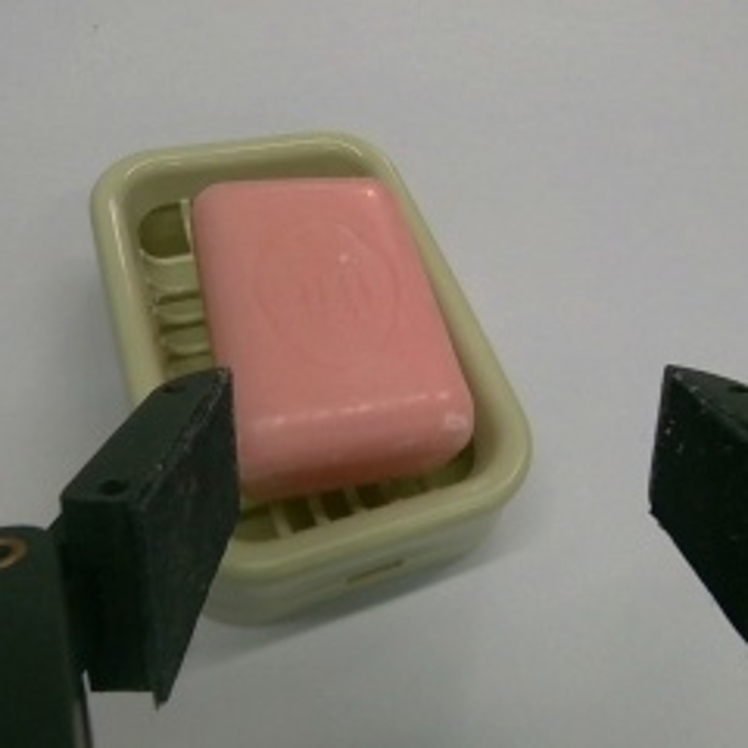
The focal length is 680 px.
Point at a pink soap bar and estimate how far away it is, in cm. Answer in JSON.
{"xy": [328, 328], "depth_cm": 14.7}
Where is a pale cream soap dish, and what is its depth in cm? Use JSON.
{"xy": [497, 409], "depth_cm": 15.8}
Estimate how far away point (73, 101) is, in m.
0.233
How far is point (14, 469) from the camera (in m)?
0.164
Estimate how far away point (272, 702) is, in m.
0.148
